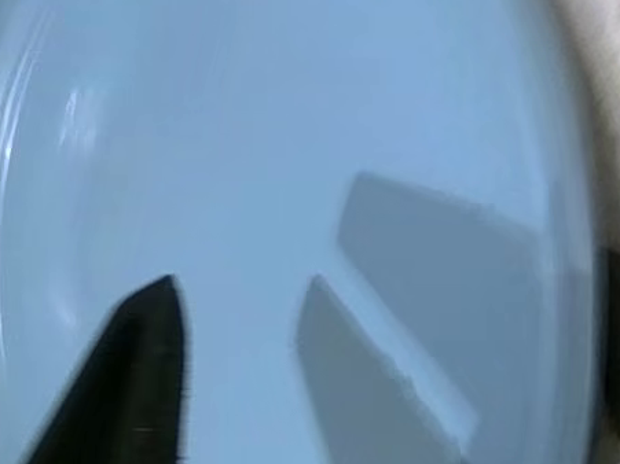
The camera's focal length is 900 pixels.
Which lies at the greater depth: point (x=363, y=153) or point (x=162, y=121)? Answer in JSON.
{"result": "point (x=162, y=121)"}
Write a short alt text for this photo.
A close-up of a smooth, pale blue dish with a gripper's shadow falling across it.
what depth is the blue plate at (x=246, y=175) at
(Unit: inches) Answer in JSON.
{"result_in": 7.8}
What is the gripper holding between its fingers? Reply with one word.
Nothing
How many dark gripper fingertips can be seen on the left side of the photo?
Just one
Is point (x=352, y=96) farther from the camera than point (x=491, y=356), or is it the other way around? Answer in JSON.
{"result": "point (x=352, y=96)"}
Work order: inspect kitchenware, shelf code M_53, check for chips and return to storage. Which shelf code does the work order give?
The work order gives shelf code M_53.
